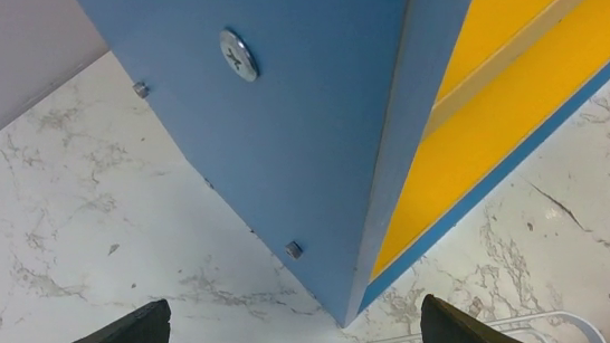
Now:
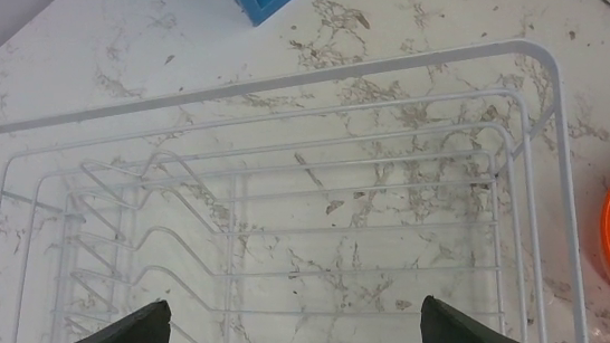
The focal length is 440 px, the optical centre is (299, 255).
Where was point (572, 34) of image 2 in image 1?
[530, 225]
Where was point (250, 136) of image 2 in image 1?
[229, 341]
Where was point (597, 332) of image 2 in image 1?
out of view
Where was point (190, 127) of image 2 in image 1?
hidden
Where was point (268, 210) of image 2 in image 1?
out of view
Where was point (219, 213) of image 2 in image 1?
out of view
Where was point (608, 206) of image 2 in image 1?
out of view
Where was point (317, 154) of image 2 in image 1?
out of view
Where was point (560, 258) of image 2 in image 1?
out of view
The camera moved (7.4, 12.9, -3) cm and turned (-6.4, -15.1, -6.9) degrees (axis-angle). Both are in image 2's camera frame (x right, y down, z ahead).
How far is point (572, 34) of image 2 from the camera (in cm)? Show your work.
Match in image 1: (530, 225)
Lens distortion: small
Corrected for the turn = (530, 225) rotated by (6.4, 15.1, 6.9) degrees = (716, 206)
Disparity in y = 206 - 34 = 172 px
Pixels from centre = 206 - 255 = -49 px
Depth = (focal length * move down - pixels from centre * move ahead) / disparity = (440 * 12.9 - (-49) * (-3)) / 172 = (5676 - 147) / 172 = 5529 / 172 = 32.1 cm
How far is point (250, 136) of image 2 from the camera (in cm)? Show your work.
Match in image 1: (229, 341)
Lens distortion: small
Corrected for the turn = (229, 341) rotated by (6.4, 15.1, 6.9) degrees = (339, 288)
Disparity in y = 288 - 136 = 152 px
Pixels from centre = 288 - 255 = 33 px
Depth = (focal length * move down - pixels from centre * move ahead) / disparity = (440 * 12.9 - 33 * (-3)) / 152 = (5676 - (-99)) / 152 = 5775 / 152 = 38.0 cm
